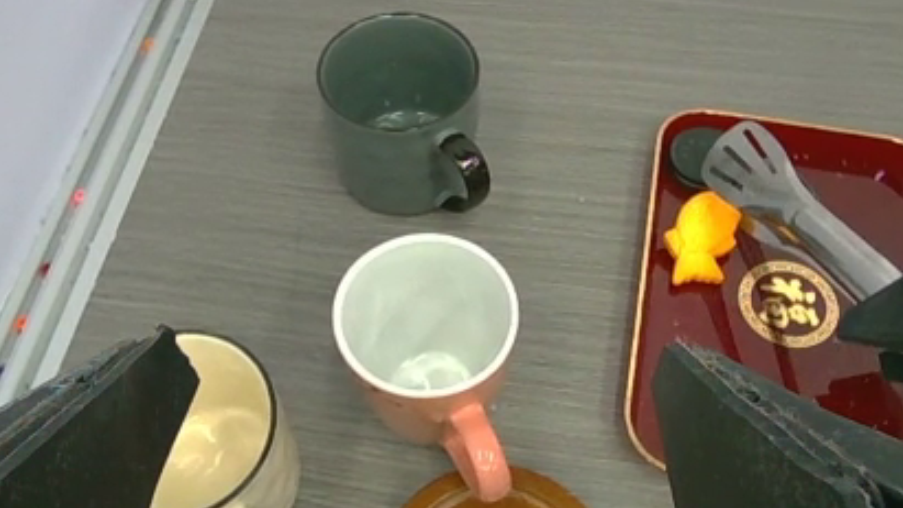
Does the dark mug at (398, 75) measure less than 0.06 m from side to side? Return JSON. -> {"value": false}
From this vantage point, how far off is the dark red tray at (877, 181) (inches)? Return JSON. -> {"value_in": 20.9}
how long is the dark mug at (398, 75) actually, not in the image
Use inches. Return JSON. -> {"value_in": 4.6}
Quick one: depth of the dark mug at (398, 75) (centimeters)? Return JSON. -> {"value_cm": 52.5}
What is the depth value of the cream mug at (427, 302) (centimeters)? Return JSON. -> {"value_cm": 43.0}
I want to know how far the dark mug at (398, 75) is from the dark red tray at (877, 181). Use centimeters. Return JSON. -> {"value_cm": 30.2}
